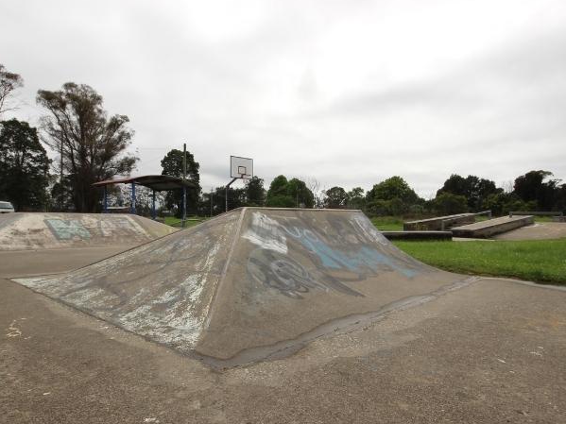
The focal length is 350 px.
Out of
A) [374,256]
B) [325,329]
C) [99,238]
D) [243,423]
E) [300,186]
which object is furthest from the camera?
[300,186]

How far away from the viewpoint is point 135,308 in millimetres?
4086

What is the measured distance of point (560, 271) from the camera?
24.9ft

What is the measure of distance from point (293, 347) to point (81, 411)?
1820 millimetres

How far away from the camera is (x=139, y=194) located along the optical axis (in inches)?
2189

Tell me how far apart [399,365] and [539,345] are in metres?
1.67

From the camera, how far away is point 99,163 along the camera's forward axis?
3355 cm

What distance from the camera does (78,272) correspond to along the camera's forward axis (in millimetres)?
6160

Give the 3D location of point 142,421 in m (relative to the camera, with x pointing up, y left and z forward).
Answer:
(-1.26, 0.85, 1.95)

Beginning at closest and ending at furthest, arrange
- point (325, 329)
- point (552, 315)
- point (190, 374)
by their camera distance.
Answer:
point (190, 374) → point (325, 329) → point (552, 315)

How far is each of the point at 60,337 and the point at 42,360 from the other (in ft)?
1.93

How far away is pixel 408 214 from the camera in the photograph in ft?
109

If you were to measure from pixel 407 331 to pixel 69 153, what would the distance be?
36.2 metres

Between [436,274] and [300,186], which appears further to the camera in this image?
[300,186]

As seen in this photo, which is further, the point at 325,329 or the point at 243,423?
the point at 325,329

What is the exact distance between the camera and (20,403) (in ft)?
6.82

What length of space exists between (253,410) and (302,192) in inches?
2549

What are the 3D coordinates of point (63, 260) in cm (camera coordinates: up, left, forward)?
(-132, 598, 895)

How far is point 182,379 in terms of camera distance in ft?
8.23

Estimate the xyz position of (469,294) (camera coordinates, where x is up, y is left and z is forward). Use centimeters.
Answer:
(-136, -300, 585)

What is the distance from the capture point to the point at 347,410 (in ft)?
7.19

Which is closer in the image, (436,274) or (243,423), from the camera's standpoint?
(243,423)

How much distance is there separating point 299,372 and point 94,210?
127 ft
